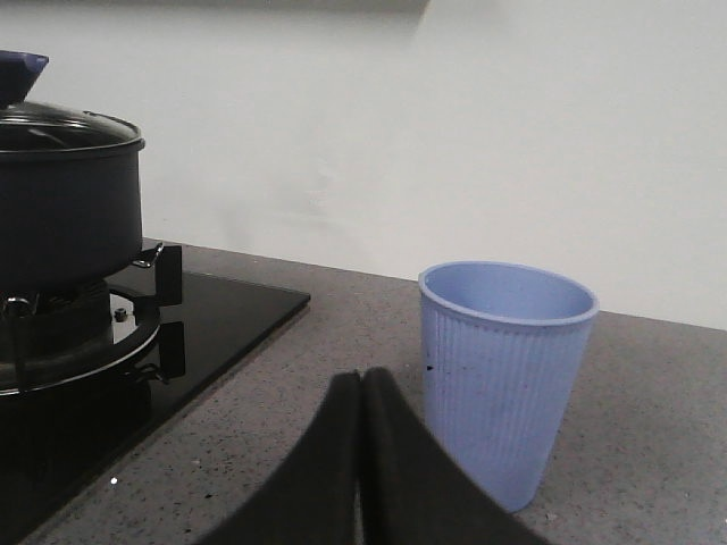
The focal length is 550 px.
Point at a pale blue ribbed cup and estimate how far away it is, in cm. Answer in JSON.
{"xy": [506, 326], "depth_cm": 23.4}
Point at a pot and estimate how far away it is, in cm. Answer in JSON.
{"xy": [69, 161], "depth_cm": 33.2}
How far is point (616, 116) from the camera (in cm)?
51.2
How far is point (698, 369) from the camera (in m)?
0.440
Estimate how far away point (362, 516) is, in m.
0.089
